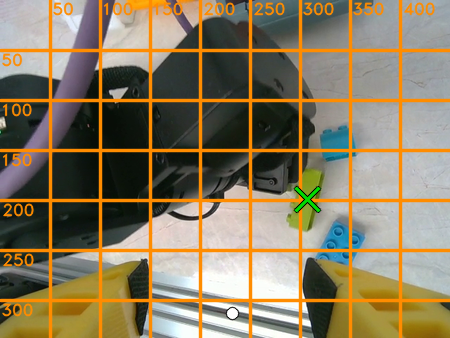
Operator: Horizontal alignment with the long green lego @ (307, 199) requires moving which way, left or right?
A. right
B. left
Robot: A
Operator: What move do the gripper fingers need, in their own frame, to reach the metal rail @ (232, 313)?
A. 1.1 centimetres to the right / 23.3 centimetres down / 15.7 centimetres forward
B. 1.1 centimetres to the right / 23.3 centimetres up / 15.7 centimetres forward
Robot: A
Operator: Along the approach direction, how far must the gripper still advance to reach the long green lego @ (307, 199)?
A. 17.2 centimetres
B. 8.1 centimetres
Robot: A
